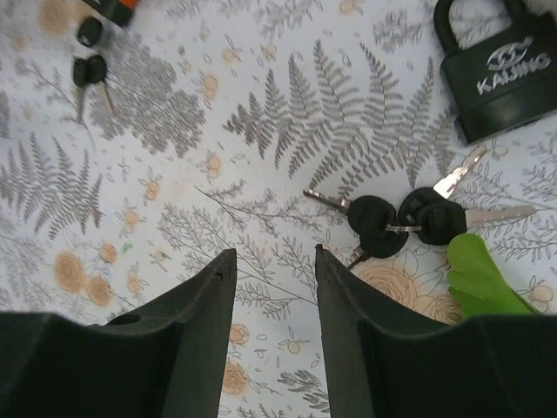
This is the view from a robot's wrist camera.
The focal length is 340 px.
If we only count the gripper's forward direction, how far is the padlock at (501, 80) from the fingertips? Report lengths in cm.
7.9 cm.
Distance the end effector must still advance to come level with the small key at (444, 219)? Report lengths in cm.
4.3 cm.
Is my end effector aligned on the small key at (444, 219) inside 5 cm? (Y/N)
N.
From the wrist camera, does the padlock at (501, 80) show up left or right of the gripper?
Right.
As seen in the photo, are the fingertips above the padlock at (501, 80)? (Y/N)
N.
